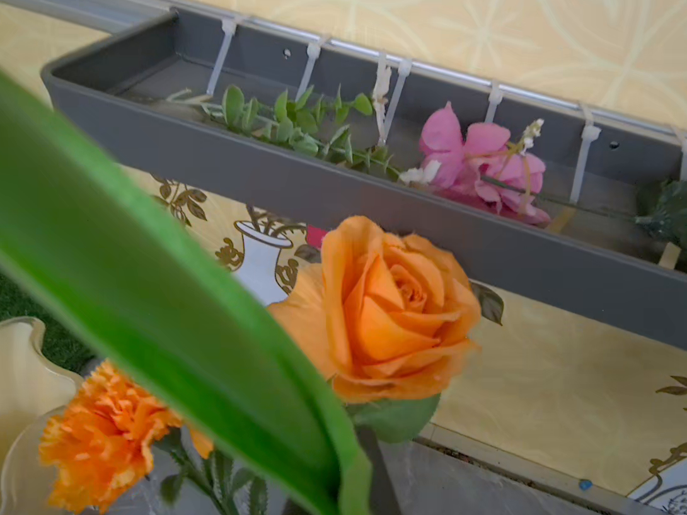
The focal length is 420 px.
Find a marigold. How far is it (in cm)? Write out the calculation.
Pixel: (100, 437)
Opposite edges: (58, 415), (139, 479)
Size in the image = √((139 − 58)² + (479 − 415)²) = 103 px
Real size ≈ 3.6 cm
Distance = focal length × real size / size in the image = 420 × 3.6 / 103 = 14.7 cm
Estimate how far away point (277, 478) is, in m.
0.079
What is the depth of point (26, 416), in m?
0.323
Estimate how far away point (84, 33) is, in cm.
38.1
